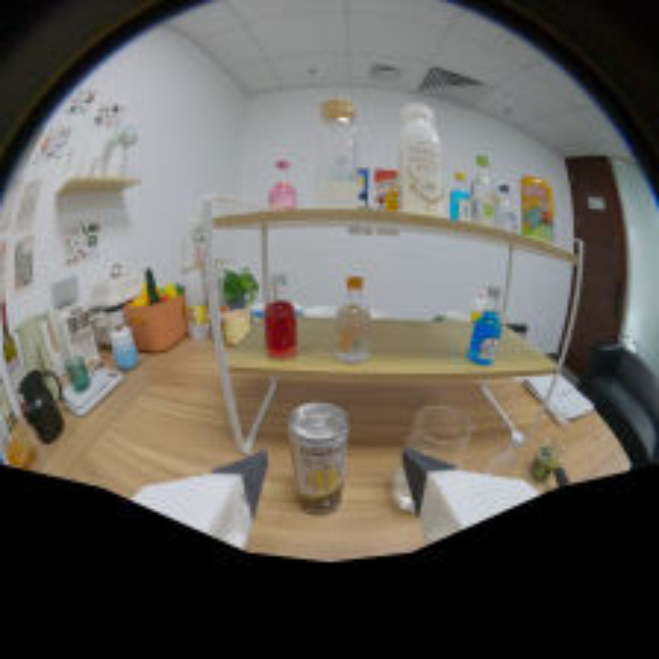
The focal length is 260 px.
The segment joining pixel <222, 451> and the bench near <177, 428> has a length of eleven centimetres.
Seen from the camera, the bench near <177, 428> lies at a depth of thirty-eight centimetres.
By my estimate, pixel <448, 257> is one hundred ninety-four centimetres from the camera.
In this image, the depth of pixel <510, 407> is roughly forty-three centimetres.
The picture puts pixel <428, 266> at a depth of one hundred ninety-eight centimetres.
